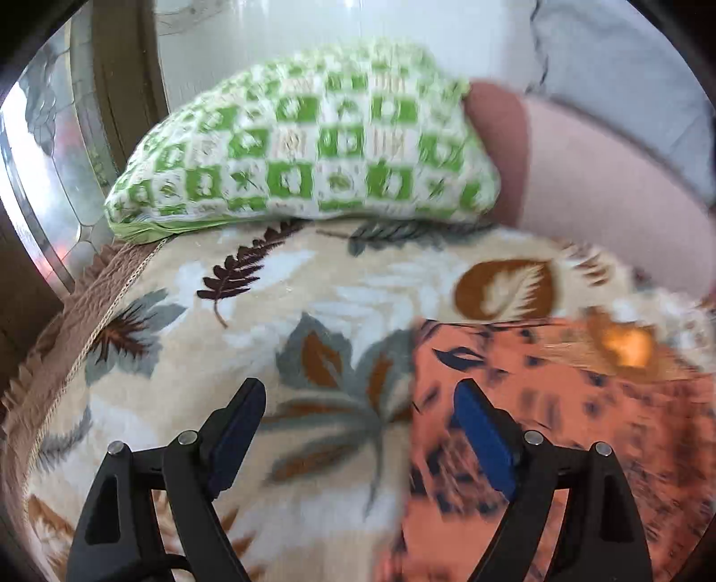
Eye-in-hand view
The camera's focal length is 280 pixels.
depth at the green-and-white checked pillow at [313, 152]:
214 millimetres
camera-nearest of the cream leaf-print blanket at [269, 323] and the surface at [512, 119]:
The cream leaf-print blanket at [269, 323]
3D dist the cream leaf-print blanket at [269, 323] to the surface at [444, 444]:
167 millimetres
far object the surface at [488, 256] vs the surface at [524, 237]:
The surface at [524, 237]
